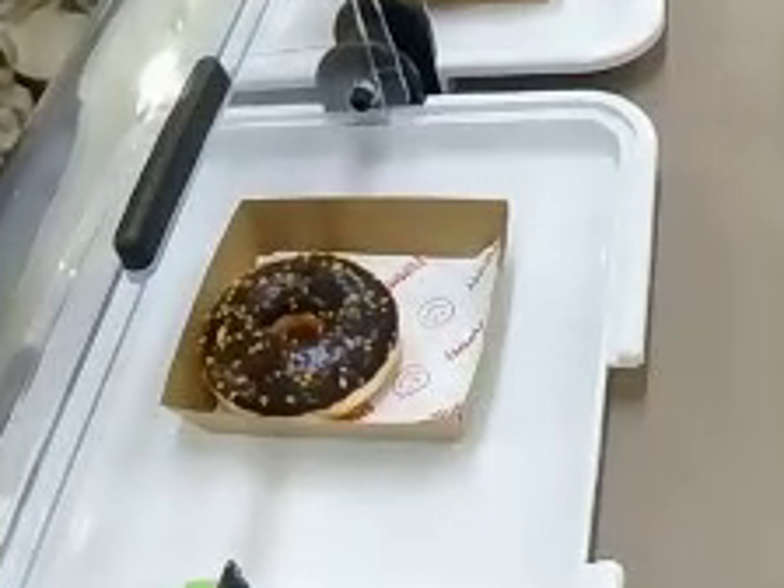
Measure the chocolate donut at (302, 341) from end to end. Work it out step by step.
Real size: about 9.0 cm
Opposite edges: (204, 334), (397, 334)
Size in pixels = 397 - 204 = 193 px
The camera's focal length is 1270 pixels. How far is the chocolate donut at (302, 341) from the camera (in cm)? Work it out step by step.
Depth = focal length * real size / size in pixels = 1270 * 9.0 / 193 = 59.2 cm
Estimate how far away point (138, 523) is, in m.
0.541
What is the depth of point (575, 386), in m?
0.555
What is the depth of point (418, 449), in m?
0.547
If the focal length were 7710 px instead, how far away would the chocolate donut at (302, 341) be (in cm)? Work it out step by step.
Depth = focal length * real size / size in pixels = 7710 * 9.0 / 193 = 359.5 cm
